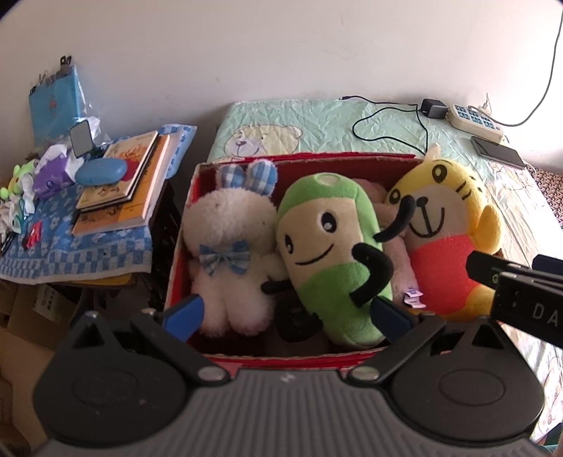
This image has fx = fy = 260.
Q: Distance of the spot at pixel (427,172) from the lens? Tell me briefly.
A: The distance between the lens and the spot at pixel (427,172) is 8.9 inches.
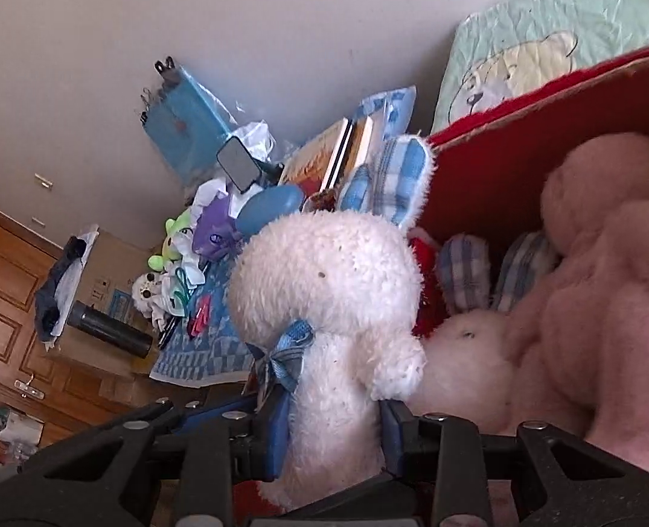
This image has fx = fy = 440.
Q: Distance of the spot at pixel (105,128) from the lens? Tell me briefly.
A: The distance between the lens and the spot at pixel (105,128) is 40.9 inches.
